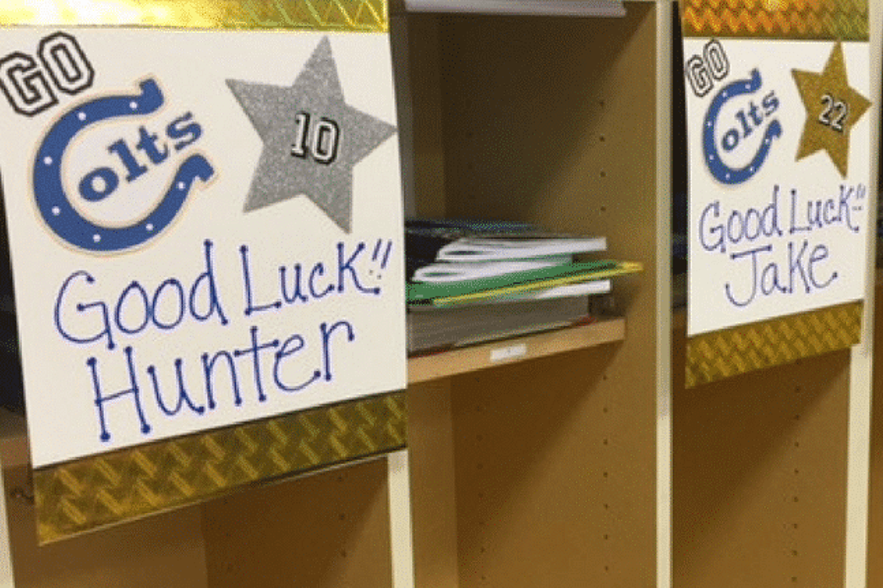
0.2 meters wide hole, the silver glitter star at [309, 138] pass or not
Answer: Yep
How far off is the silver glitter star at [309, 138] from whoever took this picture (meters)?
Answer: 1.067 meters, roughly.
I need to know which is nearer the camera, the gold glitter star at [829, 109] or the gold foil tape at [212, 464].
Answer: The gold foil tape is closer to the camera.
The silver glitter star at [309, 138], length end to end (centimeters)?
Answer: 12.1 centimeters or so.
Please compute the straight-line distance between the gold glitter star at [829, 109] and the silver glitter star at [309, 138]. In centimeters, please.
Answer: It comes to 50.0 centimeters.
